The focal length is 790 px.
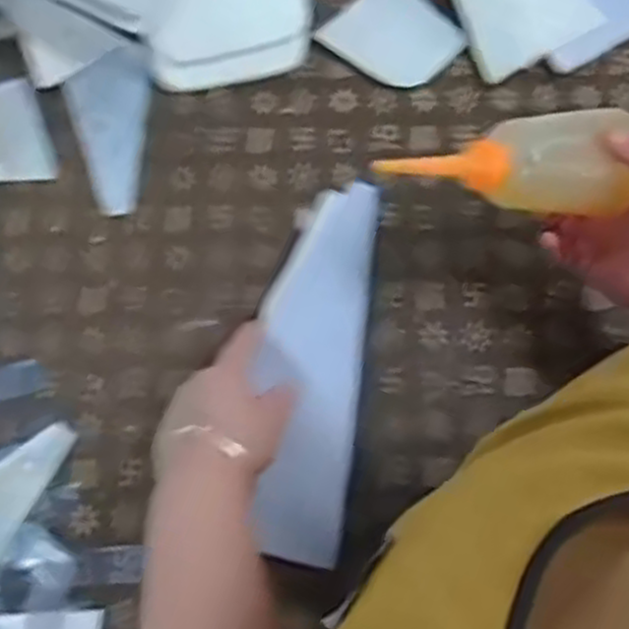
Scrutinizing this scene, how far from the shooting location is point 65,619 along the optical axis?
54.7 cm

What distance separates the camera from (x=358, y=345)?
0.593 meters

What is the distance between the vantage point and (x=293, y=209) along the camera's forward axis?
0.632 meters

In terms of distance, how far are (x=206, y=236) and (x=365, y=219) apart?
12.6 cm

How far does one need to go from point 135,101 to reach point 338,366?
0.276 m

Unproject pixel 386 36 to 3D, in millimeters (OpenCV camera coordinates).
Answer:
(59, -226, 667)

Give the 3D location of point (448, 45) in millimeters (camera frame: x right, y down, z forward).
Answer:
(109, -218, 662)

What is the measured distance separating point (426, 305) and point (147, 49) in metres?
0.305

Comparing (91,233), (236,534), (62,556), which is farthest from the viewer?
(91,233)

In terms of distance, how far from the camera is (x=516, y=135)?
513 millimetres

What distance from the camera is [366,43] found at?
666 mm

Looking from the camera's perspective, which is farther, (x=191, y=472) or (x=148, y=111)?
(x=148, y=111)

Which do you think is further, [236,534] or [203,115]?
[203,115]

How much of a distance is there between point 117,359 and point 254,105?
234 mm

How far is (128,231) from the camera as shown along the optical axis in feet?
2.063

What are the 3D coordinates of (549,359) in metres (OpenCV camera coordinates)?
(0.175, 0.034, 0.587)

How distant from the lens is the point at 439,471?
0.563m

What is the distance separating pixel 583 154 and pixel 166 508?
1.098 ft

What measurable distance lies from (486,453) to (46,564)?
1.215ft

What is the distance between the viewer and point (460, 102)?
649mm

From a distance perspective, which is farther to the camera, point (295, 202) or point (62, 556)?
point (295, 202)

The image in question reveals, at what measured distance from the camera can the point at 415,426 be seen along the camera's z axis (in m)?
0.576

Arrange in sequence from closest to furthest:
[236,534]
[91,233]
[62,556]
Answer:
[236,534], [62,556], [91,233]
